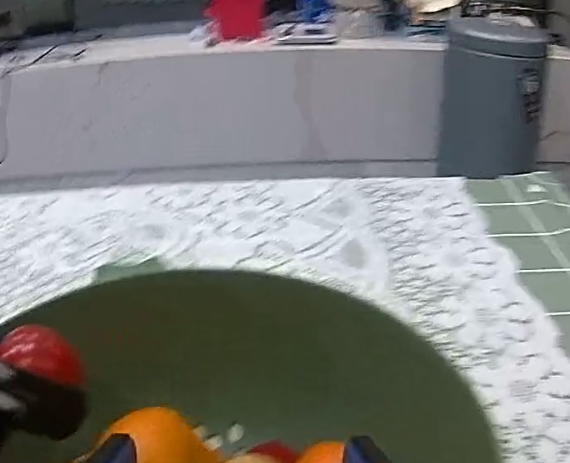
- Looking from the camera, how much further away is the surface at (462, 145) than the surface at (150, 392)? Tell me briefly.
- The surface at (462, 145) is farther by 115 cm.
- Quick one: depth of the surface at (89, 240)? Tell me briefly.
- 45 cm, roughly.
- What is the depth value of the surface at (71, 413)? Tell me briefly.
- Its depth is about 19 cm.
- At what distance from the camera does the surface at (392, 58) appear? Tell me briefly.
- The surface at (392, 58) sits about 150 cm away.
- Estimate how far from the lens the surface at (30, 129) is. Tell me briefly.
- Estimated at 153 cm.
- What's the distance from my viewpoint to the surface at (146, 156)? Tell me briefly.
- Its depth is about 159 cm.
